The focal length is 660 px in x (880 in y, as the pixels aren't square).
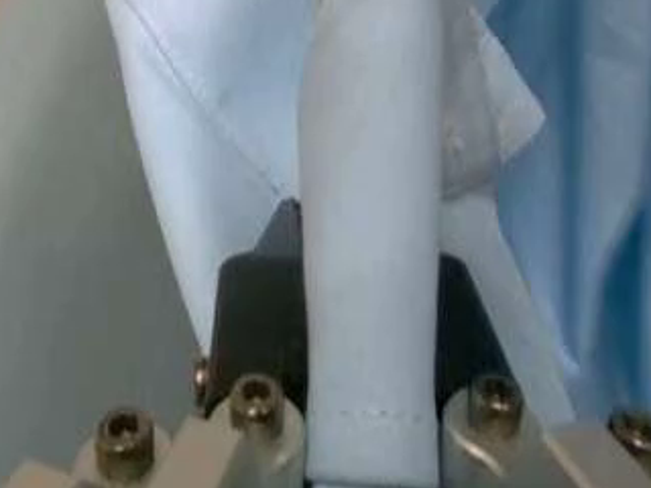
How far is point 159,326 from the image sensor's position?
0.611 meters

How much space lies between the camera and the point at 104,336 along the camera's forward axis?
1.791 feet

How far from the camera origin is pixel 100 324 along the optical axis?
54.3cm

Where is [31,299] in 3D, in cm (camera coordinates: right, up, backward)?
(-22.3, -3.2, -48.4)

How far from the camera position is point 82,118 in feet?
1.836

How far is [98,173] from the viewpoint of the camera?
566 millimetres

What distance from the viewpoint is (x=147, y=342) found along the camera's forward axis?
0.594 m

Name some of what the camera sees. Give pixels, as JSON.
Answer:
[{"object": "shirt", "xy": [379, 230]}]

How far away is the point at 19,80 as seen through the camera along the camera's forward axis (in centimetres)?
54.0

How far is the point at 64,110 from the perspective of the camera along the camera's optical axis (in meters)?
0.546
